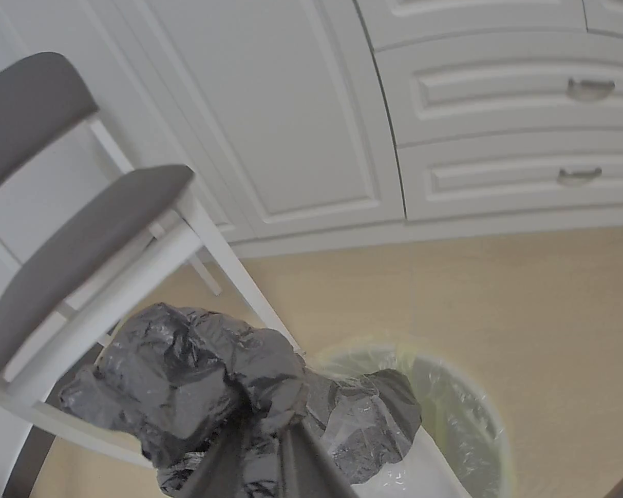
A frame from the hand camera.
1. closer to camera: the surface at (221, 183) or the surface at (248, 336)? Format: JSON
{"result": "surface at (248, 336)"}
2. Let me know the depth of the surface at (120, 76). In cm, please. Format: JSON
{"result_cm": 44.8}
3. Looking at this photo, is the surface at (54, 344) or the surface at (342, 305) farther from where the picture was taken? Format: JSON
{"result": "surface at (342, 305)"}
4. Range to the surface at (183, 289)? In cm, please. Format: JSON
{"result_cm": 84.9}
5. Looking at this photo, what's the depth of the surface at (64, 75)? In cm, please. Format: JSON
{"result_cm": 33.6}
